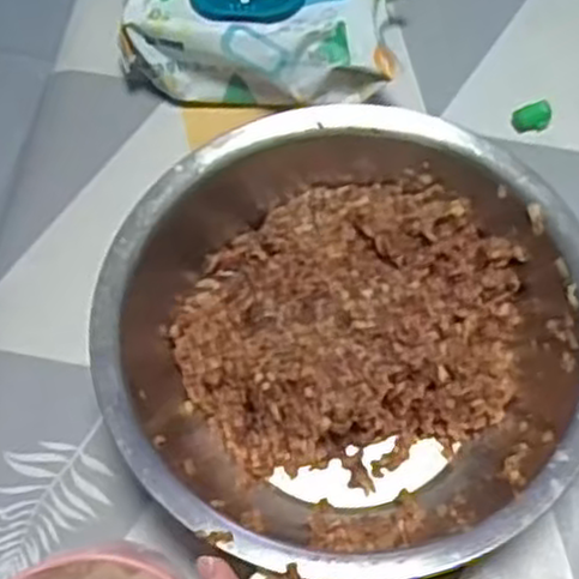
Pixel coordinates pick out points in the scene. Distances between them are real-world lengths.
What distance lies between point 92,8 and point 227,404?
1.146ft

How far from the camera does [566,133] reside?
646 mm

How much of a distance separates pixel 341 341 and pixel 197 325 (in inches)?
3.50

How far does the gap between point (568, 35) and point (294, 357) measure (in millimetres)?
360

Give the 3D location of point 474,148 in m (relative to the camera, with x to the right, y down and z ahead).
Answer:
(0.107, -0.081, 0.518)

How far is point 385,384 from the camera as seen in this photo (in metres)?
0.51

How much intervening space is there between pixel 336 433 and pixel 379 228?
0.13 m

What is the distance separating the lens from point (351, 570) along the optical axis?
41.5cm

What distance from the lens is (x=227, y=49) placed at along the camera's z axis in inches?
24.03

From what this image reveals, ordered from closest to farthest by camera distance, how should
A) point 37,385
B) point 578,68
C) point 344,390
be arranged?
point 344,390, point 37,385, point 578,68

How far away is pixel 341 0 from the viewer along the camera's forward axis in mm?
608

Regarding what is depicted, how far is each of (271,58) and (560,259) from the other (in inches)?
9.56

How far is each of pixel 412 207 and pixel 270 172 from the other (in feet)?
0.32

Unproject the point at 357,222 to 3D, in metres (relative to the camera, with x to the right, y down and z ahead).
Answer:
(0.042, -0.041, 0.547)

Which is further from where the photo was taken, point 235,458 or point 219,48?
point 219,48

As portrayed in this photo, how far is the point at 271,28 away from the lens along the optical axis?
1.989 feet

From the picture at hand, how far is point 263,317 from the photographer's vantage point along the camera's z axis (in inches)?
20.56

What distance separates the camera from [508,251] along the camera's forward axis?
20.86 inches

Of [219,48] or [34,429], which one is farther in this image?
[219,48]

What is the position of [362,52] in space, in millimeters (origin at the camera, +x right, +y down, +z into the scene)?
(49, -157, 602)

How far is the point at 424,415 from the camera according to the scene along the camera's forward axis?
52.3cm

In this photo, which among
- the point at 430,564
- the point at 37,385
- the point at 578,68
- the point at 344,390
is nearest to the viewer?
the point at 430,564

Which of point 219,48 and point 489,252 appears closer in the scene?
point 489,252
